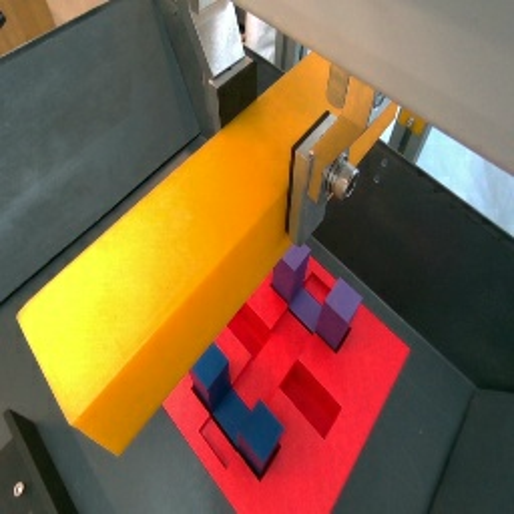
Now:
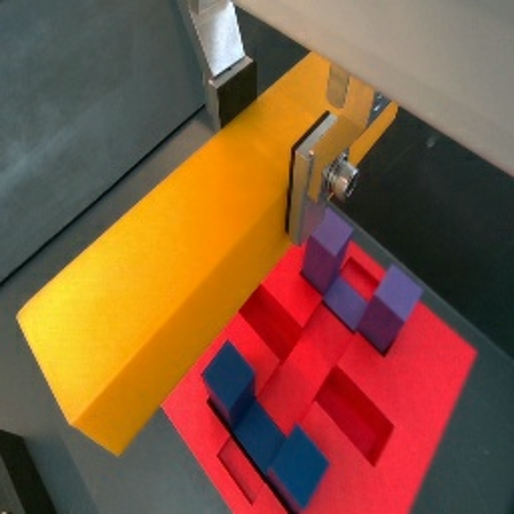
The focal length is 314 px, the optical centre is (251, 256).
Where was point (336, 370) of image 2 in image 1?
[297, 364]
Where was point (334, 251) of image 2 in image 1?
[294, 267]
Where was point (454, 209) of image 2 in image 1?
[395, 234]
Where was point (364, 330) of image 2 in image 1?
[320, 331]
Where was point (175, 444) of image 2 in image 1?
[164, 427]
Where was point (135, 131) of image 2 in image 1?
[132, 161]
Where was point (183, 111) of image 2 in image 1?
[175, 143]
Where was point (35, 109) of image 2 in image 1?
[47, 143]
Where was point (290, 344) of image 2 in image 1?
[262, 344]
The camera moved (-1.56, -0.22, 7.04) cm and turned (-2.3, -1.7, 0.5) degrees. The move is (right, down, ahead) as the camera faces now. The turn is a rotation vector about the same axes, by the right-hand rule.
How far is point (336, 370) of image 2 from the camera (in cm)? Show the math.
In image 1: (297, 364)
Lens distortion: small, but non-square pixels can throw off triangulation
Depth ≈ 30.4 cm
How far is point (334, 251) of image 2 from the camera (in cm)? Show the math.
In image 1: (294, 267)
Lens distortion: small
With the camera's turn undone = (294, 267) rotated by (2.3, 1.7, -0.5) degrees = (304, 254)
Disparity in x = 304 - 334 = -30 px
Pixels from centre = 304 - 251 = 53 px
Depth = (focal length * move right - pixels from centre * move ahead) / disparity = (314 * (-1.56) - 53 * 7.04) / (-30) = (-489.84 - 373.12) / (-30) = -862.96 / (-30) = 28.8 cm
